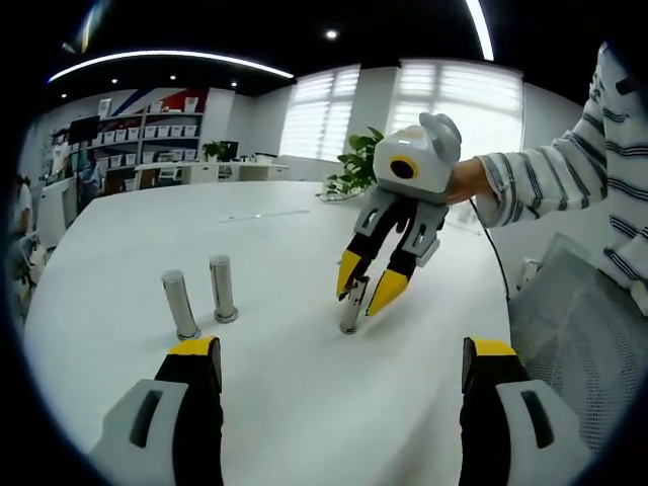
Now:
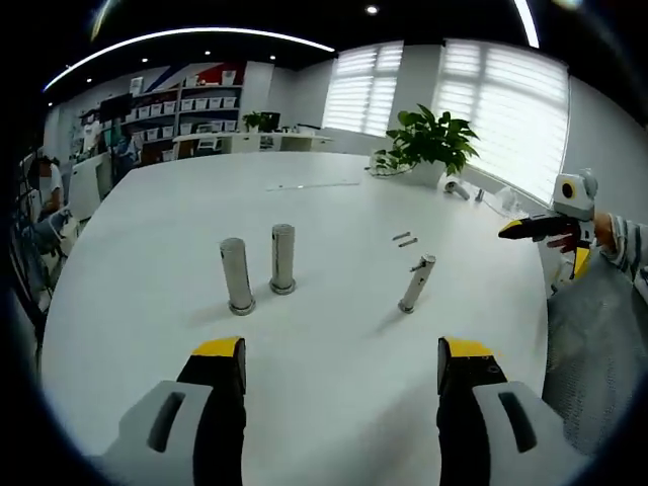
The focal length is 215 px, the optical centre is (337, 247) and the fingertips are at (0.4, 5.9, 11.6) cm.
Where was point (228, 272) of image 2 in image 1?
[172, 303]
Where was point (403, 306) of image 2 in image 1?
[344, 327]
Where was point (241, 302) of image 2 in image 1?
[186, 331]
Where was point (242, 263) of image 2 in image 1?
[183, 294]
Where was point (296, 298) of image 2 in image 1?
[239, 325]
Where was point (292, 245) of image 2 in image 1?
[229, 275]
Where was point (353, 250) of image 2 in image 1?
[296, 277]
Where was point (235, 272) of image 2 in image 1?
[178, 303]
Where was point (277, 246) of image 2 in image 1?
[216, 277]
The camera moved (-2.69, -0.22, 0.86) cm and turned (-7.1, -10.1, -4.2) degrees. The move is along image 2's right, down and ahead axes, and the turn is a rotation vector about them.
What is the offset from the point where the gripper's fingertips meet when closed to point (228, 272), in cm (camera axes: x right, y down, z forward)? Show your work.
Match in image 1: (172, 303)
Lens distortion: too large to triangulate
Estimated depth ≈ 14.7 cm
Right of the camera ≈ -8.3 cm
Down from the camera ≈ 1.9 cm
Offset = (right, down, depth) - fingertips = (-8.3, 1.9, 14.7) - (0.4, 5.9, 11.6) = (-8.7, -4.0, 3.1) cm
Between the fingers? no
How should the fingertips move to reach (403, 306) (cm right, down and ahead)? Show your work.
Match in image 1: (344, 327)
Lens distortion: too large to triangulate
Estimated depth ≈ 20.4 cm
Right of the camera ≈ 6.6 cm
Down from the camera ≈ 5.9 cm
Offset = (right, down, depth) - fingertips = (6.6, 5.9, 20.4) - (0.4, 5.9, 11.6) = (6.2, 0.0, 8.8) cm
Between the fingers? no
